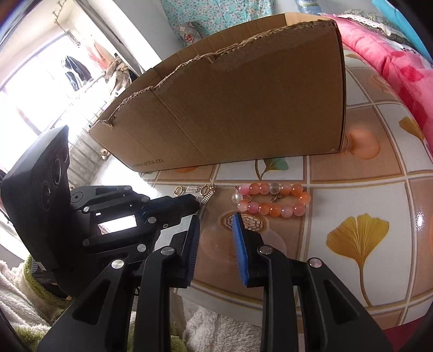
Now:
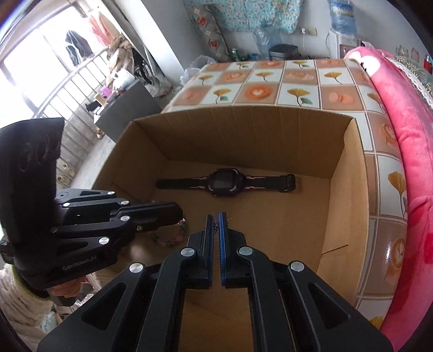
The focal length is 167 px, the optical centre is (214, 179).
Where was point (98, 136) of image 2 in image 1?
[103, 157]
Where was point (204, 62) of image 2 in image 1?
hidden
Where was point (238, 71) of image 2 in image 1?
hidden
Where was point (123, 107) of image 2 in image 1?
hidden
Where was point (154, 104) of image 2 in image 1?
hidden
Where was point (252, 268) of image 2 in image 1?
on the gripper
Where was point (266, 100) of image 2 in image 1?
hidden
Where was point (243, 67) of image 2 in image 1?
hidden
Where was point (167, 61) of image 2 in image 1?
hidden
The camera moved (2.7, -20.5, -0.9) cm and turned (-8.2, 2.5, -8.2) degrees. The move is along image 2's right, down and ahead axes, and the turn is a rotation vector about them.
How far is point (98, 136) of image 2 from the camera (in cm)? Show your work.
In image 1: (103, 157)
Lens distortion: too large to triangulate
Estimated depth ≈ 186.9 cm
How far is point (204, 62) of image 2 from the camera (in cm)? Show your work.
In image 1: hidden, so can't triangulate
Estimated depth ≈ 136.4 cm
